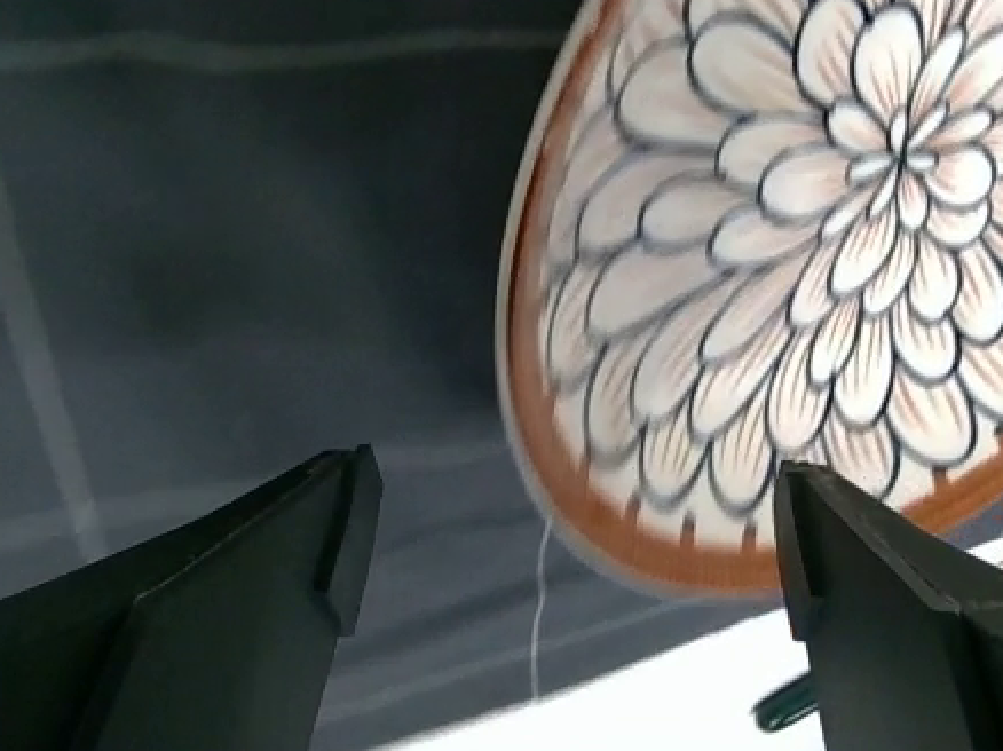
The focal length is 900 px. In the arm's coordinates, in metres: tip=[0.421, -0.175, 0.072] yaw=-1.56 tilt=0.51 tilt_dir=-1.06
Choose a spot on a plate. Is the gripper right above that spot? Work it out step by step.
Plate: at (930, 106)
Going straight down, the gripper lands at: (542, 435)
Offset right in the image ≈ 0.099 m
Offset up in the image ≈ 0.036 m
Image right, in the arm's axes = (cos(yaw), sin(yaw)) = (cos(-1.56), sin(-1.56)) = (0.011, -1.000)
Image up, in the arm's axes = (-sin(yaw), cos(yaw)) = (1.000, 0.011)
Move = offset right × image right + offset up × image up = 0.099 × (0.011, -1.000) + 0.036 × (1.000, 0.011) = (0.037, -0.099) m
Target = tip + move = (0.421, -0.175) + (0.037, -0.099) = (0.458, -0.274) m
Distance to move = √(0.037² + (-0.099)²) = 0.106 m
Lined up (within 0.02 m)? 0.106 ≥ 0.02, so no
